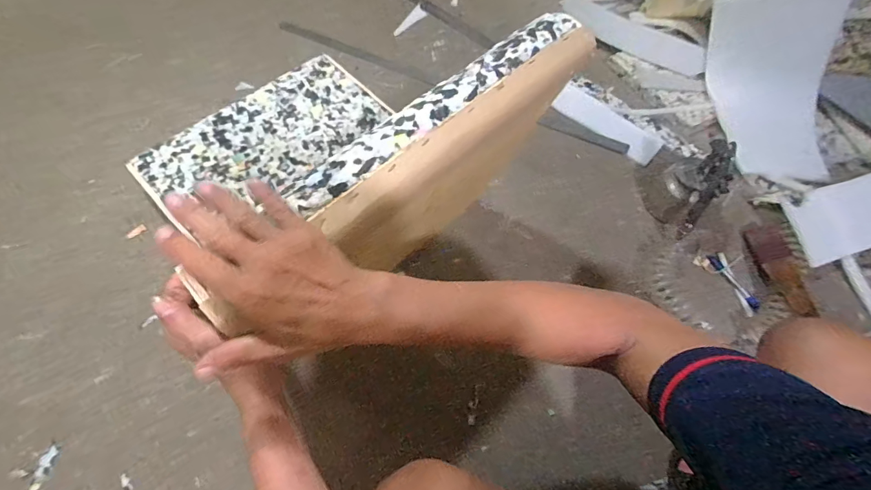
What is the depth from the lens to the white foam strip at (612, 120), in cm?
105.7
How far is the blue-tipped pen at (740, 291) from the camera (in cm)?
85.8
